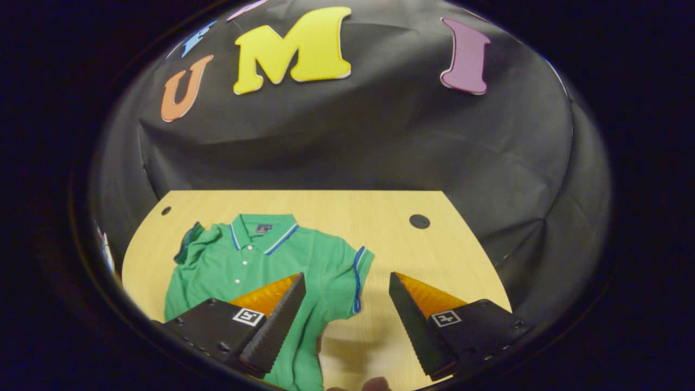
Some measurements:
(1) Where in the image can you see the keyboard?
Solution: I don't see any keyboard in this image.
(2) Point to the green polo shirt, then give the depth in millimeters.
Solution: (255, 260), 277 mm
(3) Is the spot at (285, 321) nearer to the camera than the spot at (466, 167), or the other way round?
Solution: the spot at (285, 321)
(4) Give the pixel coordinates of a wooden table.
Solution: (326, 209)
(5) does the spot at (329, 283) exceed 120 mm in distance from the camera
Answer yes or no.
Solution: yes
